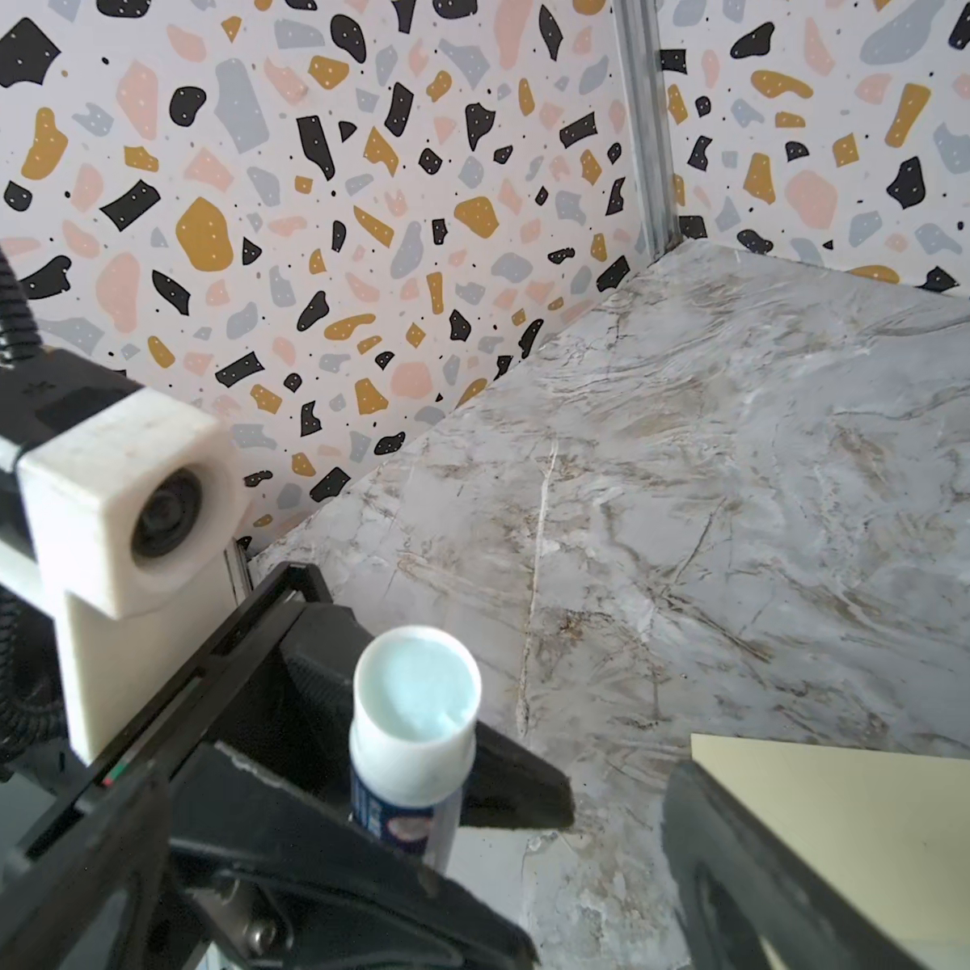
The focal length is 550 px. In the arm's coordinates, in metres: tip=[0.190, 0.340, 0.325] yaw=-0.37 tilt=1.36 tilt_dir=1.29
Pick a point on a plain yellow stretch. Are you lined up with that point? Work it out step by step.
Plain yellow stretch: pixel (957, 846)
Where the gripper would land if it went straight down: (411, 791)
Gap right in the picture ~ 0.171 m
Gap up in the picture ~ 0.058 m (measured in the arm's xy plane; from this camera angle, the point appears below the landing spot)
Picture right, in the arm's axes = (cos(yaw), sin(yaw)) = (cos(-0.37), sin(-0.37)) = (0.932, -0.362)
Picture up, in the arm's axes = (-sin(yaw), cos(yaw)) = (0.362, 0.932)
Move = gap right * picture right + gap up * picture up = 0.171 * (0.932, -0.362) + 0.058 * (0.362, 0.932) = (0.180, -0.008) m
Target = tip + move = (0.190, 0.340) + (0.180, -0.008) = (0.370, 0.332) m
Length of the move = sqrt(0.180**2 + (-0.008)**2) = 0.180 m
Lined up (within 0.02 m)? 0.180 >= 0.02, so no
